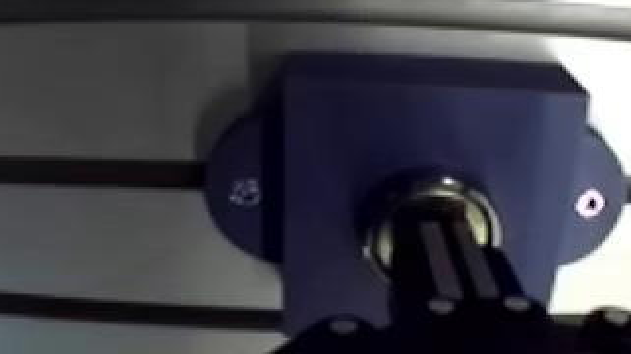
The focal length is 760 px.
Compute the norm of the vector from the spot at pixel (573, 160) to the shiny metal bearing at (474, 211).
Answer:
Approximately 2.9 centimetres.
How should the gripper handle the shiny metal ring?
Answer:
Grip it gently and keep it straight
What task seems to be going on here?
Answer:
Placing or removing a metal ring
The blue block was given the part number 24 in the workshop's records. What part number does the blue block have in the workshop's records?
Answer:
Part number 24
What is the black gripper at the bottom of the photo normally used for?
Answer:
It is used to grasp, hold and move objects.
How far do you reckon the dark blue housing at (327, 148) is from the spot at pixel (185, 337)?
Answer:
Approximately 9.3 centimetres.
